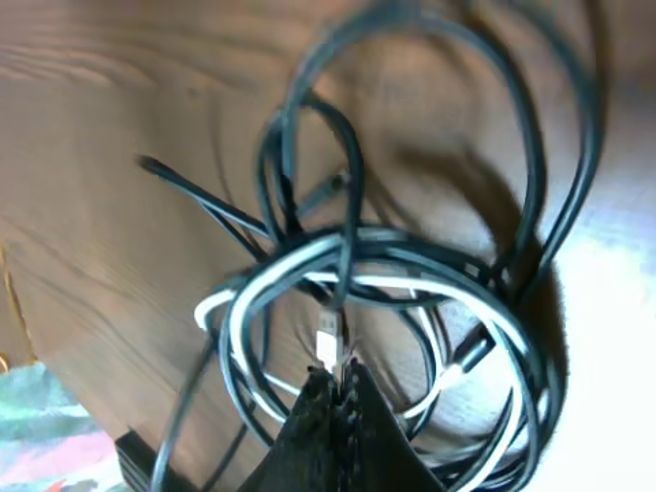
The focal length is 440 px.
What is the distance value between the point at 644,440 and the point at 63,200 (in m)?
0.480

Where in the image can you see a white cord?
(258, 283)

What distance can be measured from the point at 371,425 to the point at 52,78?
416 mm

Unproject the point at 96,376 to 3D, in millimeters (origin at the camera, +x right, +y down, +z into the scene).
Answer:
(-285, 161, 544)

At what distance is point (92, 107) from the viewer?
1.101 feet

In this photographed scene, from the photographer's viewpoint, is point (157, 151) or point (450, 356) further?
point (157, 151)

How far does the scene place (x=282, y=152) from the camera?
209 millimetres

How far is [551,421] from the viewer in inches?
6.31

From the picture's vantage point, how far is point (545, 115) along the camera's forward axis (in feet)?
0.445

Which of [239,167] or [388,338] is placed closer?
[388,338]

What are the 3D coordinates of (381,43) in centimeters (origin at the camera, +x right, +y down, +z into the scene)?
(2.0, -7.6, 16.4)

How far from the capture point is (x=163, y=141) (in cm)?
28.3

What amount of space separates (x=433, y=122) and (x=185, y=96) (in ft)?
0.519

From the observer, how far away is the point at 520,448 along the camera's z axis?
17.4 cm

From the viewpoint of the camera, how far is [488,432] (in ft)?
0.611

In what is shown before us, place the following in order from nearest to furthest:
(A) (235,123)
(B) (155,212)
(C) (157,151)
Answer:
(A) (235,123)
(C) (157,151)
(B) (155,212)

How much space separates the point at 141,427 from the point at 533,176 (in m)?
0.494

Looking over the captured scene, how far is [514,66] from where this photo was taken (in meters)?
0.137
